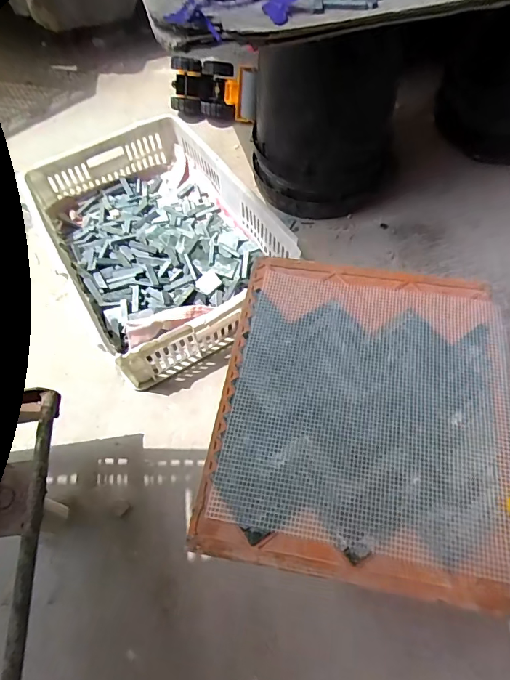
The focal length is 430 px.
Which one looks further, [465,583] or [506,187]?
[506,187]

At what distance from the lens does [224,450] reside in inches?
17.05

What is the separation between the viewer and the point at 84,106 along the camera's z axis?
1.145 m

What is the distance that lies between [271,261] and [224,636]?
549mm

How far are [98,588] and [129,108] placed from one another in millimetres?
1144

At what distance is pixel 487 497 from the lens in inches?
15.97

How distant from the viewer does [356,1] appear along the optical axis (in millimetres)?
621

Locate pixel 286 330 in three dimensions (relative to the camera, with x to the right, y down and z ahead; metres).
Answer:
(0.036, -0.010, 0.498)

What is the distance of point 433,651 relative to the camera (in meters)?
0.638

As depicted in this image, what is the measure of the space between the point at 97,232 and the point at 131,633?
0.741 metres

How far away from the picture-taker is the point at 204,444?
771 mm

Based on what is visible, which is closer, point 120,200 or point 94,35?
point 120,200

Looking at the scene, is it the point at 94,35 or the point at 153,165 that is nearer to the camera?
the point at 153,165

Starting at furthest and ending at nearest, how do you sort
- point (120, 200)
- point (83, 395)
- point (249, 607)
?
point (120, 200) → point (83, 395) → point (249, 607)

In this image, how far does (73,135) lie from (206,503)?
111.1 centimetres

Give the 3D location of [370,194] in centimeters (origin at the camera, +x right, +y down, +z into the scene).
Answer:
(27.1, -34.0, 100.8)

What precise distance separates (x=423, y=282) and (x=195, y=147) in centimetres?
66.1

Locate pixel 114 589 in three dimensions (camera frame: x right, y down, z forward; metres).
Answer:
(-0.216, 0.383, 0.663)

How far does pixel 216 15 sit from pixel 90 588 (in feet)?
2.763

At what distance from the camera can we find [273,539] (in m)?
0.401

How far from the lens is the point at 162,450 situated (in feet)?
2.511

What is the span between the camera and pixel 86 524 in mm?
698

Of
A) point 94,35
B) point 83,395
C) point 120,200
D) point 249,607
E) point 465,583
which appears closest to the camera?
point 465,583
